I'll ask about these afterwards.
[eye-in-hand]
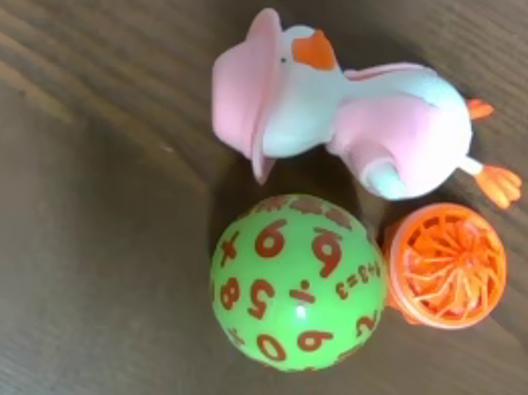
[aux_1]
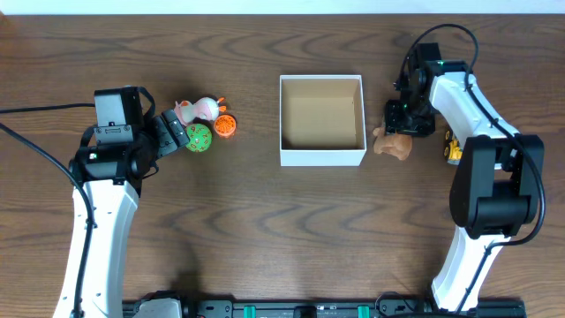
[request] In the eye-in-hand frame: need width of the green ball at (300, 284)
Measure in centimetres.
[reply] 6.1
